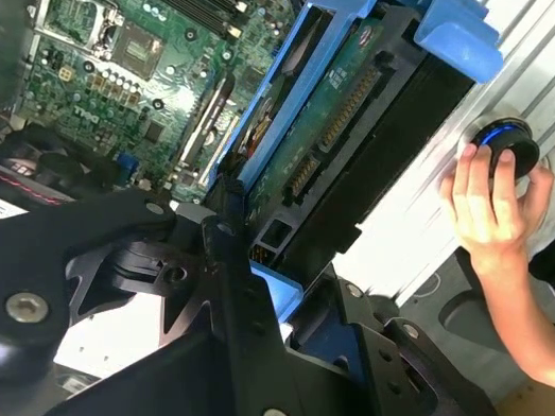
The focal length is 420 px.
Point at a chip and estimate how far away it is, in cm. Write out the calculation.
Location: (137, 52)
Endpoints: (118, 40), (158, 60)
Apparent size = √((158 - 118)² + (60 - 40)²) = 45 px
True size ≈ 4.0 cm
Depth = focal length × true size / apparent size = 420 × 4.0 / 45 = 37.3 cm
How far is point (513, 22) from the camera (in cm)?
40.6
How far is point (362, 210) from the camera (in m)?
0.119
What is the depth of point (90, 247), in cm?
8.8
